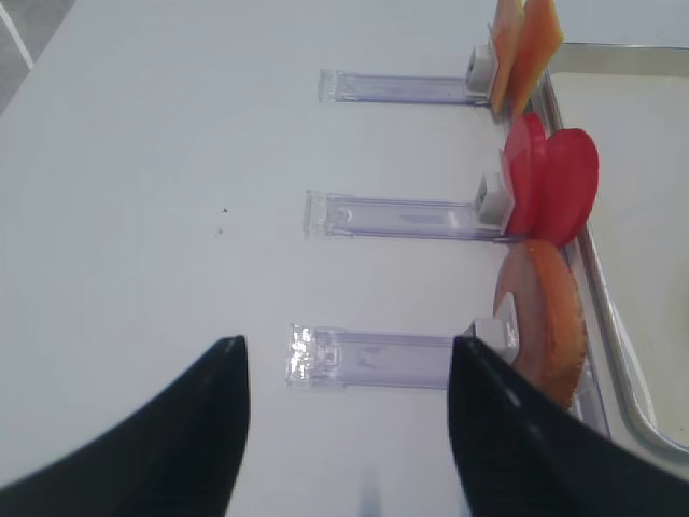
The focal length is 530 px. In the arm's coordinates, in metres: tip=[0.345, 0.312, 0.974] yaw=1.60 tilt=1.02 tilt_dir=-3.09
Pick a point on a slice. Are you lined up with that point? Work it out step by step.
Slice: at (534, 271)
Going straight down, the gripper lands at: (358, 513)
Error right in the picture ≈ 0.090 m
Error up in the picture ≈ 0.091 m
Picture right, in the arm's axes = (cos(yaw), sin(yaw)) = (cos(1.60), sin(1.60)) = (-0.029, 1.000)
Picture up, in the arm's axes = (-sin(yaw), cos(yaw)) = (-1.000, -0.029)
Move = error right × picture right + error up × picture up = 0.090 × (-0.029, 1.000) + 0.091 × (-1.000, -0.029) = (-0.094, 0.087) m
Target = tip + move = (0.345, 0.312) + (-0.094, 0.087) = (0.251, 0.399) m
Distance to move = √((-0.094)² + 0.087²) = 0.128 m
Lined up (within 0.02 m)? 0.128 ≥ 0.02, so no
